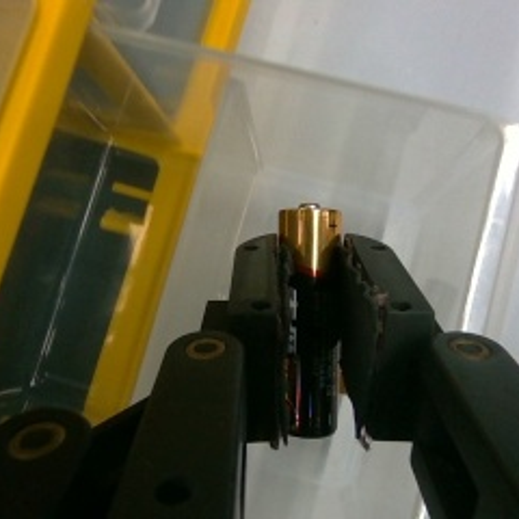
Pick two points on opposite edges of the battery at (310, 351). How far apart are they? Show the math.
Real size ≈ 4.6 cm
Edge pixels: (310, 204), (310, 435)
Apparent size = 435 - 204 = 231 px
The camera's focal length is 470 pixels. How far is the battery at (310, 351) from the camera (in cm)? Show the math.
Depth = focal length * real size / apparent size = 470 * 4.6 / 231 = 9.4 cm
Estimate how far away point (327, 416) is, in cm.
9.1
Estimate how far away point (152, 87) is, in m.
0.15
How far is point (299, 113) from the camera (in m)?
0.13
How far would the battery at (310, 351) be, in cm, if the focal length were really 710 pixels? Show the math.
Depth = focal length * real size / apparent size = 710 * 4.6 / 231 = 14.1 cm
